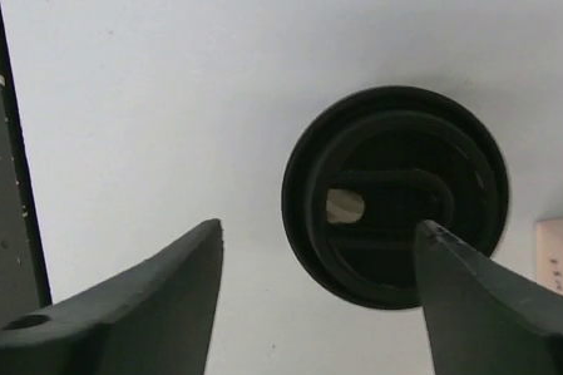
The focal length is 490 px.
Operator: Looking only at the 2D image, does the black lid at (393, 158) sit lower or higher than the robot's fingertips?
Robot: The black lid at (393, 158) is higher in the 2D image.
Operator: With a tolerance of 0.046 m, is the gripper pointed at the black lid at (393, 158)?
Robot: yes
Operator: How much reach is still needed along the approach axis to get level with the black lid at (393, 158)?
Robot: Estimated 0.035 m.
